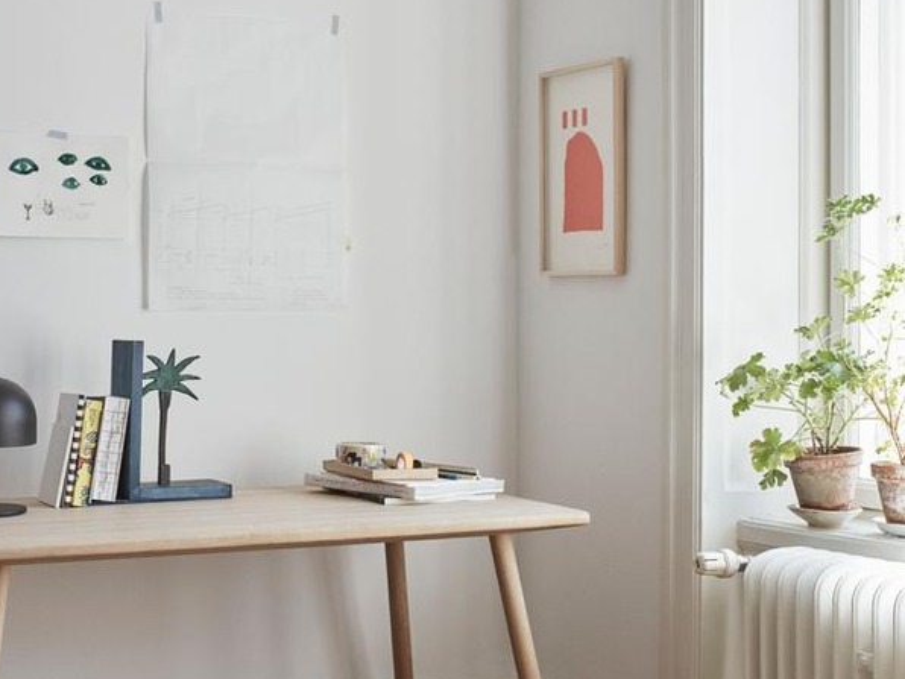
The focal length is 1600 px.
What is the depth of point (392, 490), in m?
3.088
